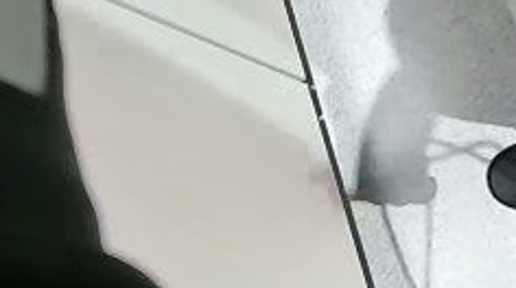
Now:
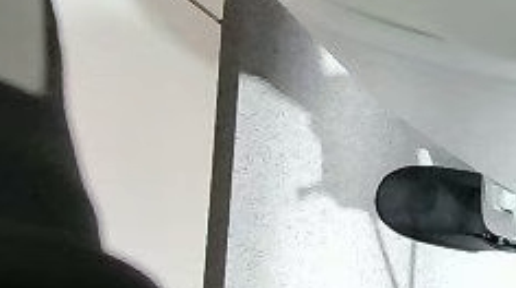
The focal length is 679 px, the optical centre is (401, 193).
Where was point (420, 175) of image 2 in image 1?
out of view
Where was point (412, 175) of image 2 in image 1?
[514, 154]
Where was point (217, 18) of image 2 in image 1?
[300, 79]
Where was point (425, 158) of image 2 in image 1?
out of view
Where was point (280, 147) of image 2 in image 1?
[387, 170]
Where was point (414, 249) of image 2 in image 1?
out of view
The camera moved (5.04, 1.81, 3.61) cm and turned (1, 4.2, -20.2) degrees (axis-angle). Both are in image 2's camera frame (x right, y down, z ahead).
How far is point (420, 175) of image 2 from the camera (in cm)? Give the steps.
Same point in image 1: out of view, so can't triangulate
Estimated depth ≈ 54.9 cm
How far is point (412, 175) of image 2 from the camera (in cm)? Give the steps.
Same point in image 1: (514, 154)
Lens distortion: small
Without the rotation = (514, 154) rotated by (-1, -4.2, 20.2) degrees = (469, 198)
Parallax in x = 469 - 412 = 57 px
Pixels from centre = 469 - 401 = 68 px
Depth = (focal length × move right - pixels from centre × move ahead) / parallax = (679 × 5.04 - 68 × 3.61) / 57 = (3422.16 - 245.48) / 57 = 3176.68 / 57 = 55.7 cm
